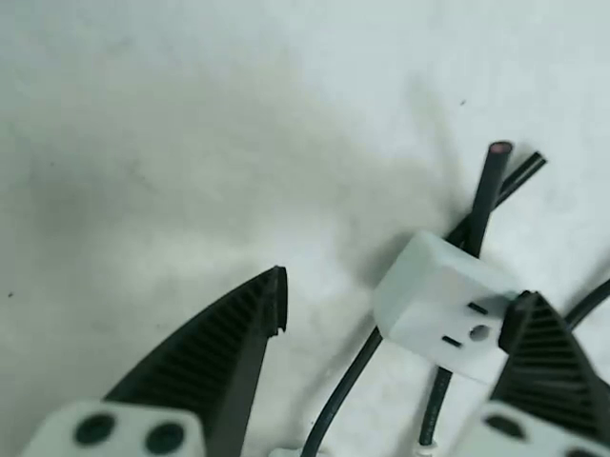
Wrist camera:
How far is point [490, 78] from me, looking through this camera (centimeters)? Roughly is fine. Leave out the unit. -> 11
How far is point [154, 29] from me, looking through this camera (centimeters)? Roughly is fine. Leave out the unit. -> 11
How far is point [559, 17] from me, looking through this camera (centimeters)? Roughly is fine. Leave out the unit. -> 11
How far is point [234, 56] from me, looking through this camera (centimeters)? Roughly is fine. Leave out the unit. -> 11
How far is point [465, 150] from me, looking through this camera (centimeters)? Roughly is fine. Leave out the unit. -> 12
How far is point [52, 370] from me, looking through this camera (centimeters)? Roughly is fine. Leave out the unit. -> 16
